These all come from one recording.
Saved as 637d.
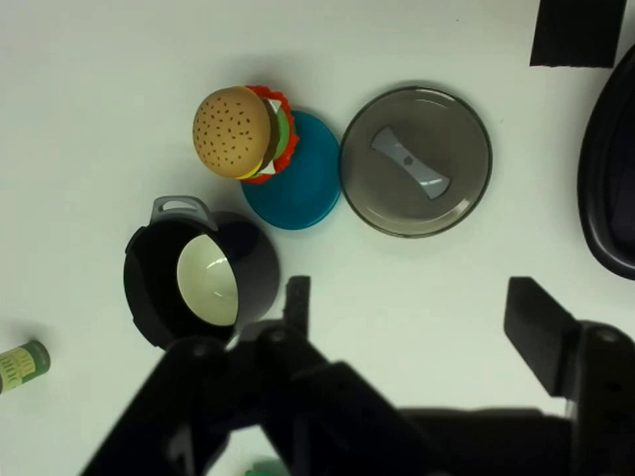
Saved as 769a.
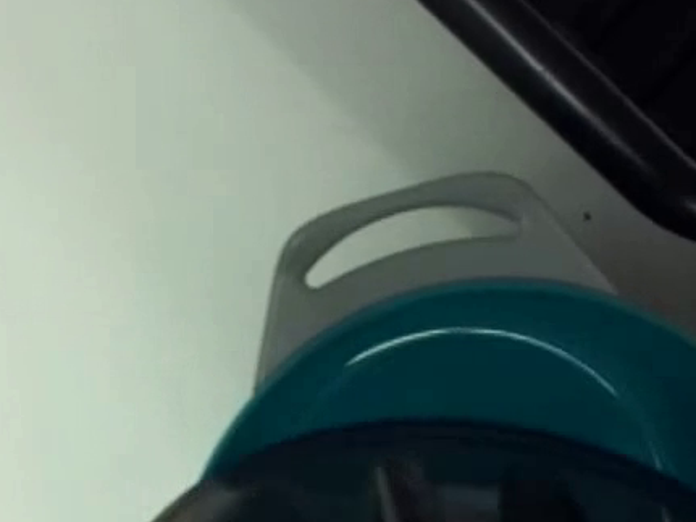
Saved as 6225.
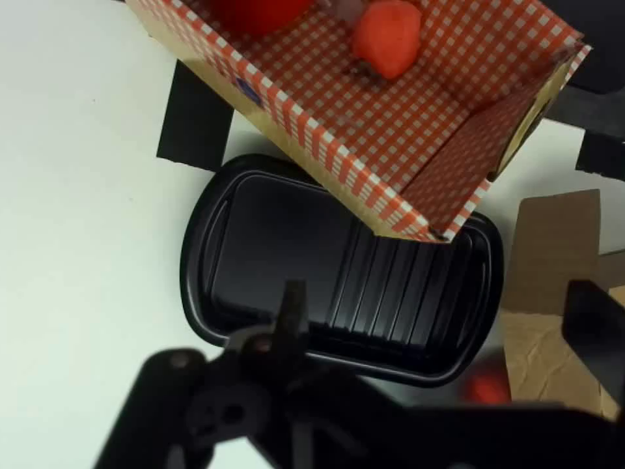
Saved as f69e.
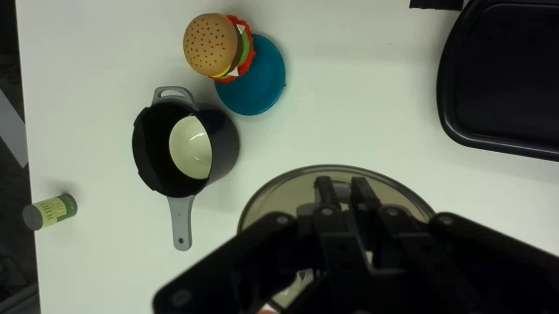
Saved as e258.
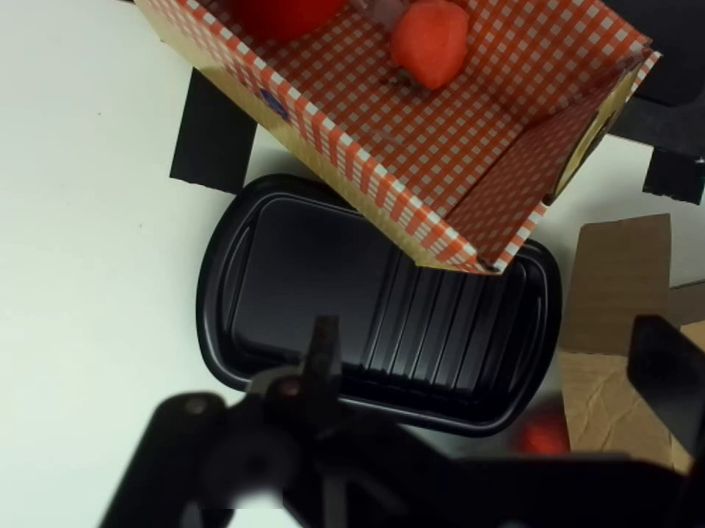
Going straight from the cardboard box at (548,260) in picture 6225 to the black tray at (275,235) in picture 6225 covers 0.211 meters.
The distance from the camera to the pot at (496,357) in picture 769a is 0.206 meters.
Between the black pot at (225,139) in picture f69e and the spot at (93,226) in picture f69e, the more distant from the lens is the spot at (93,226) in picture f69e.
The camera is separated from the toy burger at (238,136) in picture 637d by 0.363 meters.
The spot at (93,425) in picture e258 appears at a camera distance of 0.410 meters.
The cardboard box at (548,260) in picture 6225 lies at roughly 0.335 meters from the camera.
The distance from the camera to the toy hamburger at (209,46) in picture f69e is 0.352 meters.
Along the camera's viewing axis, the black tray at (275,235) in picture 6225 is 0.398 meters out.
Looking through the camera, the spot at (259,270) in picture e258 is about 0.396 meters away.
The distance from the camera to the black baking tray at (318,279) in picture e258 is 0.400 meters.
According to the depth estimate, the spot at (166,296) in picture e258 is 0.397 meters from the camera.
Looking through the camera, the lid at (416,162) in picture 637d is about 0.375 meters away.
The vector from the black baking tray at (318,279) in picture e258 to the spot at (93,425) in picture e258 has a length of 0.200 meters.
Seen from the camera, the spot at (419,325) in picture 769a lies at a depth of 0.204 meters.
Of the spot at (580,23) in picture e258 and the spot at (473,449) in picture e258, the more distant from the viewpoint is the spot at (473,449) in picture e258.
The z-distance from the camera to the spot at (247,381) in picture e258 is 0.381 meters.
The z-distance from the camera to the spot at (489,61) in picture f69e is 0.322 meters.
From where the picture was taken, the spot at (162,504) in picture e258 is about 0.085 meters away.
